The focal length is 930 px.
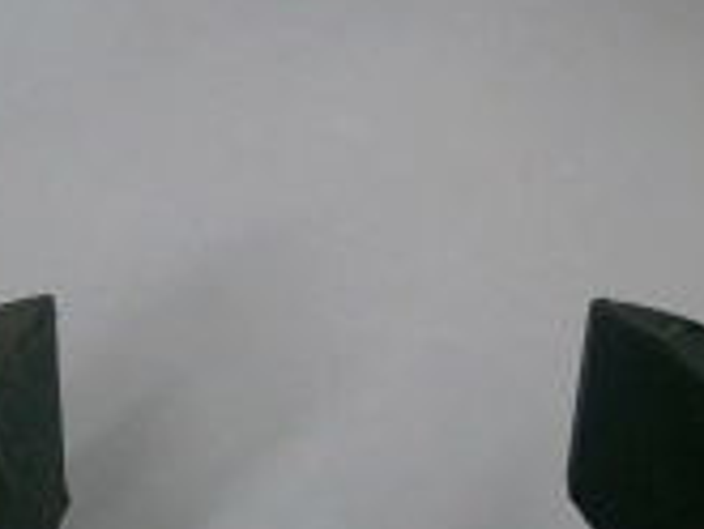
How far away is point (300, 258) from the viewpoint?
163 mm

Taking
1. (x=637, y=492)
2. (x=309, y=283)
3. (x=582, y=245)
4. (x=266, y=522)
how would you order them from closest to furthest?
(x=637, y=492), (x=266, y=522), (x=309, y=283), (x=582, y=245)

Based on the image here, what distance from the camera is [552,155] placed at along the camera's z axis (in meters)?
0.197

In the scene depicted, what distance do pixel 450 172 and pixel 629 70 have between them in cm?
5.9

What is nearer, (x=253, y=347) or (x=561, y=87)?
(x=253, y=347)

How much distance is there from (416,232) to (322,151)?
0.023 metres

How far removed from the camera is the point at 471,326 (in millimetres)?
171

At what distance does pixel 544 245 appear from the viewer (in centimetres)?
18.6

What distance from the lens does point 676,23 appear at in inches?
9.10

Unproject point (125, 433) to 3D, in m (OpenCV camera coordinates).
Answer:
(-0.034, 0.026, 0.137)

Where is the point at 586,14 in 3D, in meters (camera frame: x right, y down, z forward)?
(0.051, -0.055, 0.220)

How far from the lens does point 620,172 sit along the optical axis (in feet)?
0.666

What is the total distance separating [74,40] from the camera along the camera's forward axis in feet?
0.536

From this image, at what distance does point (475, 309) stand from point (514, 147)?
3.9 cm

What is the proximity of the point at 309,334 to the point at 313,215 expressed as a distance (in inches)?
0.91

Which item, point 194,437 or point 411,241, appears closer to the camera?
point 194,437

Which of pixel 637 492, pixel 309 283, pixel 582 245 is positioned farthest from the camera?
pixel 582 245

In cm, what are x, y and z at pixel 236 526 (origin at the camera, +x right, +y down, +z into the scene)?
(-1.8, 4.0, 13.7)

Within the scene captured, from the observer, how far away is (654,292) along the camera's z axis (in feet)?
0.632

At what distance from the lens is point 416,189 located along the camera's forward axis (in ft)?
0.588

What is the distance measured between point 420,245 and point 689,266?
0.200 ft

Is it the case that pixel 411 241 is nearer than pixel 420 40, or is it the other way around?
pixel 411 241
